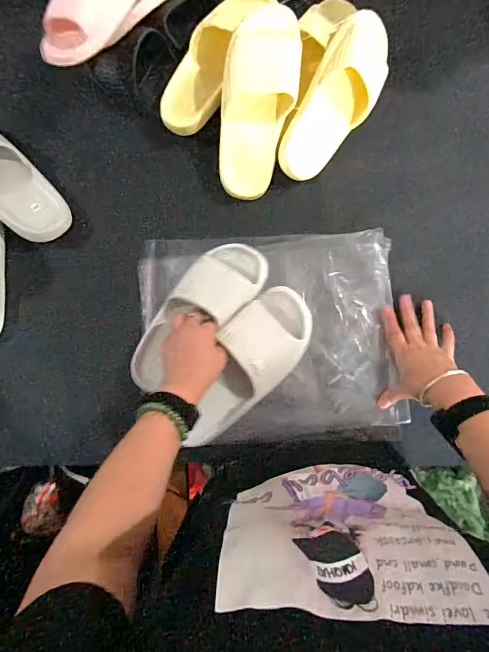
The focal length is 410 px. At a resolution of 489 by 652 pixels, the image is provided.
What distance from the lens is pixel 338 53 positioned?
1.923 feet

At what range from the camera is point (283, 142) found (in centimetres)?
60.7

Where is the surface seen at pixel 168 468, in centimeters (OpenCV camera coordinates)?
(-8.5, 16.0, 45.8)

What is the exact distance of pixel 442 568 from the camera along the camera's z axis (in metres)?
0.243

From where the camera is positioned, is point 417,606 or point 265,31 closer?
point 417,606

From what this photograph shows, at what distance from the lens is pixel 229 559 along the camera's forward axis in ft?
0.817

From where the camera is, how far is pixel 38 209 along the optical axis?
2.162 feet

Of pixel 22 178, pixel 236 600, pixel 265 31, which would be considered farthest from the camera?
pixel 22 178

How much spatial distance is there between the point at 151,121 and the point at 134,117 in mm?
30

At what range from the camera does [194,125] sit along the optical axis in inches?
25.26

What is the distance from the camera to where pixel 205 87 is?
632mm

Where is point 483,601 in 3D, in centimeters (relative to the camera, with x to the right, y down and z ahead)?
(13.0, 15.0, 22.3)

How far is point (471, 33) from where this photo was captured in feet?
2.131

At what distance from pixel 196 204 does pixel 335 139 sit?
0.779ft

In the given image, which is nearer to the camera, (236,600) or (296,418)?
(236,600)

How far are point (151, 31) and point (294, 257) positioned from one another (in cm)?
40.3

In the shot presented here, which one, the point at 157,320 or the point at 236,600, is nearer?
the point at 236,600

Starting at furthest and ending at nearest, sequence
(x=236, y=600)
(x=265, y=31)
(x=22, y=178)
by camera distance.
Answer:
(x=22, y=178) > (x=265, y=31) > (x=236, y=600)

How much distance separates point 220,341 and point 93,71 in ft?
1.580

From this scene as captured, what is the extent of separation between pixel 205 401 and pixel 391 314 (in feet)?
0.988

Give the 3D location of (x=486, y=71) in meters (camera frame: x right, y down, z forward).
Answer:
(0.381, -0.401, 0.646)

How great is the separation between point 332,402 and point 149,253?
374mm

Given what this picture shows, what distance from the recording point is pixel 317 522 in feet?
0.923
